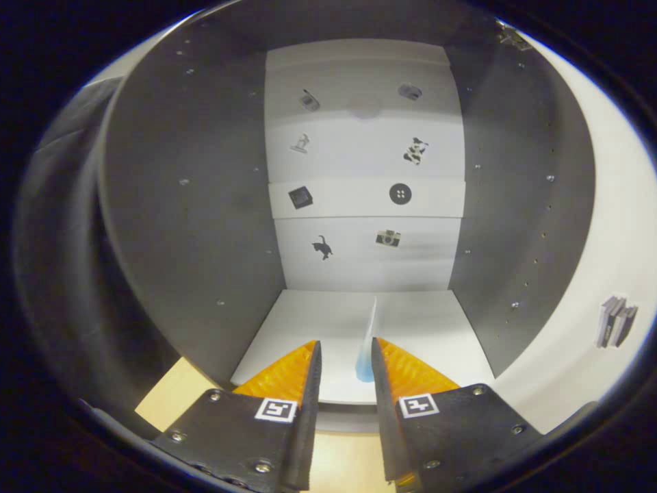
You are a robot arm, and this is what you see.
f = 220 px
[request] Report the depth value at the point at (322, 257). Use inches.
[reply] 16.2 inches.
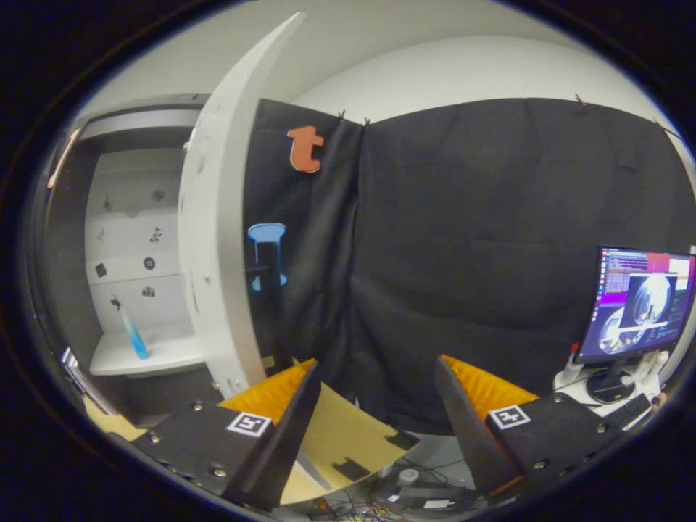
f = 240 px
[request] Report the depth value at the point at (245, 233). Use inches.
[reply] 35.6 inches.
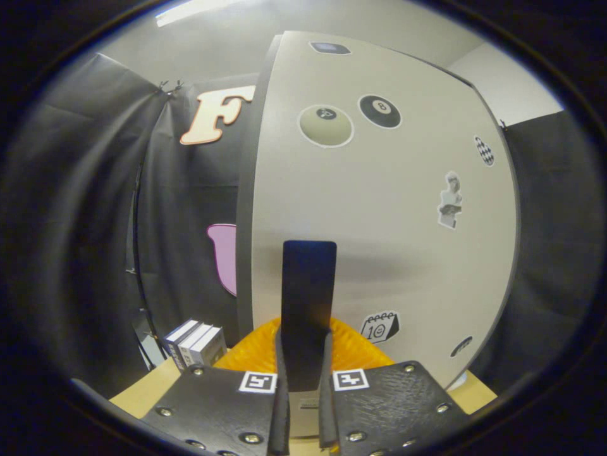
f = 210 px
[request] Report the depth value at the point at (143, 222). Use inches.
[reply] 18.6 inches.
